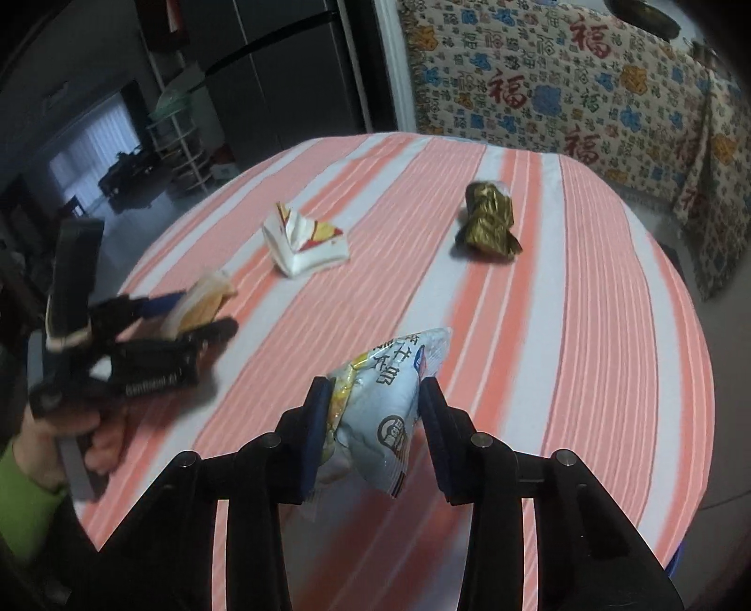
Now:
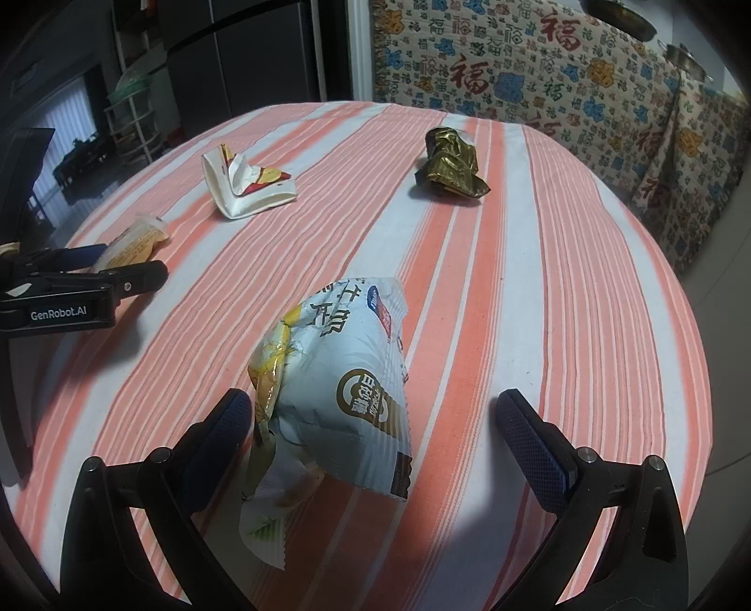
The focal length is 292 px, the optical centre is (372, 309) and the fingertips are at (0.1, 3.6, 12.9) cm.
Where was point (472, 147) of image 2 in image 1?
[508, 199]
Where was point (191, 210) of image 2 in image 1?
[252, 262]
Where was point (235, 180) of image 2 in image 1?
[292, 238]
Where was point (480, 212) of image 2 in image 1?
[512, 270]
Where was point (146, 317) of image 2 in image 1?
[220, 366]
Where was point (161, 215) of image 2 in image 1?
[224, 264]
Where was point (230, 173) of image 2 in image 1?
[288, 232]
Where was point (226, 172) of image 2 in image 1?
[283, 231]
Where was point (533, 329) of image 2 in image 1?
[545, 391]
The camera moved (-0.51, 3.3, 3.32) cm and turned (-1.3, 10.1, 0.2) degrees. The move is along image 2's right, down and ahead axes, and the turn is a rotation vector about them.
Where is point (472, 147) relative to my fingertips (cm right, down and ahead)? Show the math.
Match in image 1: (508, 199)
Lens distortion: too large to triangulate
Depth ≈ 20.7 cm
Right of the camera ≈ 8.4 cm
Down from the camera ≈ -13.6 cm
From the fingertips = (right, down, depth) - fingertips = (8.4, -13.6, 20.7) - (0.1, 3.6, 12.9) = (8.3, -17.2, 7.8) cm
Between the fingers? no
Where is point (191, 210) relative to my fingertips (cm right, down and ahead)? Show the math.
Match in image 1: (252, 262)
Lens distortion: too large to triangulate
Depth ≈ 20.0 cm
Right of the camera ≈ -15.2 cm
Down from the camera ≈ -8.3 cm
From the fingertips = (right, down, depth) - fingertips = (-15.2, -8.3, 20.0) - (0.1, 3.6, 12.9) = (-15.3, -11.9, 7.1) cm
Between the fingers? no
